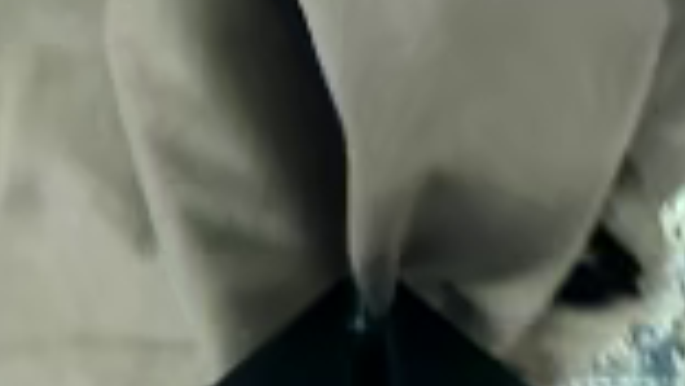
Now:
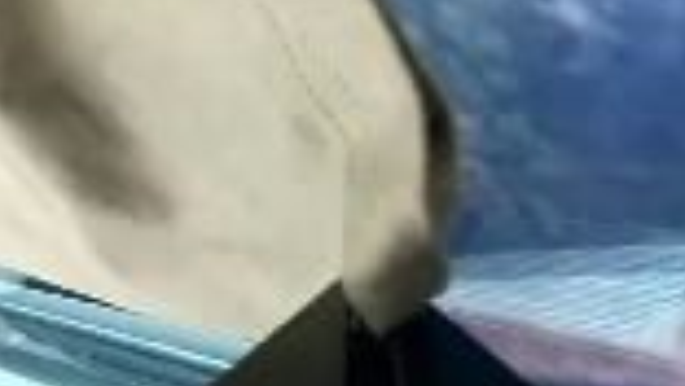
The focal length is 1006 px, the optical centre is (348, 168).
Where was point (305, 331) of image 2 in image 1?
on the gripper
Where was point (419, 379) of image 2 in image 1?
on the gripper
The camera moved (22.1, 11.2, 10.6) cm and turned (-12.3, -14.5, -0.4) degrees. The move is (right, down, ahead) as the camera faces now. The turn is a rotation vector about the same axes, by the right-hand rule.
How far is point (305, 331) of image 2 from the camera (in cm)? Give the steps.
Match in image 1: it moves with the camera, so can't triangulate
Depth by eye ≈ 13.8 cm
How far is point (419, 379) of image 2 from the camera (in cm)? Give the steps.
Match in image 1: it moves with the camera, so can't triangulate
Depth by eye ≈ 12.3 cm
